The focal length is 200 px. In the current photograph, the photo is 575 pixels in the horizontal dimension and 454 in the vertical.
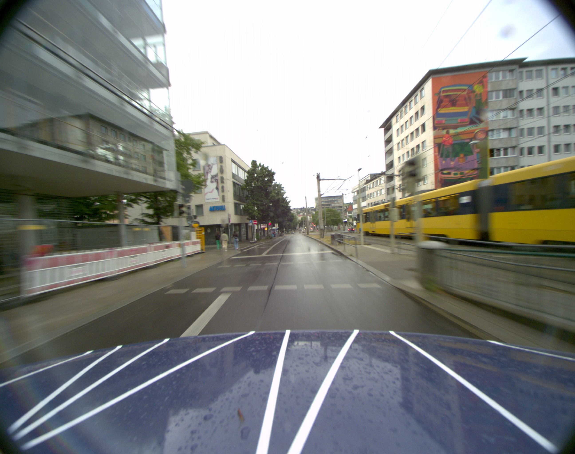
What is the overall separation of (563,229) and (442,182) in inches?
1121

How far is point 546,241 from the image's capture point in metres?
7.21

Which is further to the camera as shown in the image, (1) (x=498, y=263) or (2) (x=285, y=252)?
(2) (x=285, y=252)

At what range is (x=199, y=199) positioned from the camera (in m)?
27.6

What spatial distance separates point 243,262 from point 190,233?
20.5 ft

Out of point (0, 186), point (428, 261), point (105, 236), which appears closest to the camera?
point (428, 261)

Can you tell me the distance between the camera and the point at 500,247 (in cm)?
884

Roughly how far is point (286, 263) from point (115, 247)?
16.3 meters

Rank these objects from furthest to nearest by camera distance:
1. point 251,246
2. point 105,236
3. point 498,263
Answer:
point 251,246 > point 105,236 > point 498,263

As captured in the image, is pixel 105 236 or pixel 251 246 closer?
pixel 105 236

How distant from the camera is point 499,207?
28.8 ft

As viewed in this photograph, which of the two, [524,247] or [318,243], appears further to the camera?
[318,243]

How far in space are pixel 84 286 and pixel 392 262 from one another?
11065 mm

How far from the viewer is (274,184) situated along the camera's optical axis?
39841 millimetres

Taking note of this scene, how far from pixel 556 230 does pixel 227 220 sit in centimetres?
2688

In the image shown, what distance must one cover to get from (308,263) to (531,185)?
9.08m

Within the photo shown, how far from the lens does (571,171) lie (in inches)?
257

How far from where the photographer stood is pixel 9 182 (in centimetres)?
949

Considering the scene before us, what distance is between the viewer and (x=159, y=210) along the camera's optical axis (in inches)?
688

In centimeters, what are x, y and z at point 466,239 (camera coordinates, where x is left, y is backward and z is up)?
(-928, -1054, -51)

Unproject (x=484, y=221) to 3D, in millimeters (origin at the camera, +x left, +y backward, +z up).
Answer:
(-9414, -9694, 355)

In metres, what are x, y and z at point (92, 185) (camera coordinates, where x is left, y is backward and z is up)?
(10.68, -11.00, 2.37)

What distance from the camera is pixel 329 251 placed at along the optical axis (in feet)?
45.3
